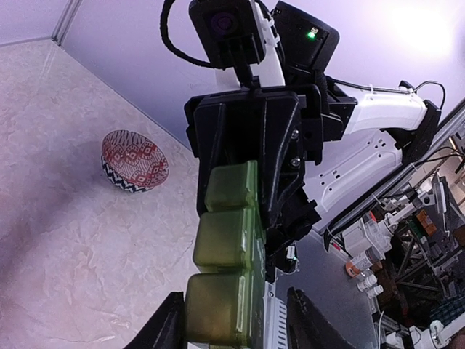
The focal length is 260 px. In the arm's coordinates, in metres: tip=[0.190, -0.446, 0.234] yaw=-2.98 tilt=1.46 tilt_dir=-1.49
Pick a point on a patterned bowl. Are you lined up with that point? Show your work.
Patterned bowl: pixel (134, 163)
Going straight down, the gripper lands at: (236, 302)
Gap right in the image ≈ -0.059 m
Gap up in the image ≈ 0.315 m
Image right, in the arm's axes = (cos(yaw), sin(yaw)) = (cos(-2.98), sin(-2.98)) = (-0.987, -0.161)
Image up, in the arm's axes = (-sin(yaw), cos(yaw)) = (0.161, -0.987)
Move = gap right × image right + gap up × image up = -0.059 × (-0.987, -0.161) + 0.315 × (0.161, -0.987) = (0.109, -0.301) m
Goal = tip + move = (0.190, -0.446) + (0.109, -0.301) = (0.299, -0.747) m
Distance to move = √(0.109² + (-0.301)²) = 0.320 m
Lined up (within 0.02 m)? 0.320 ≥ 0.02, so no
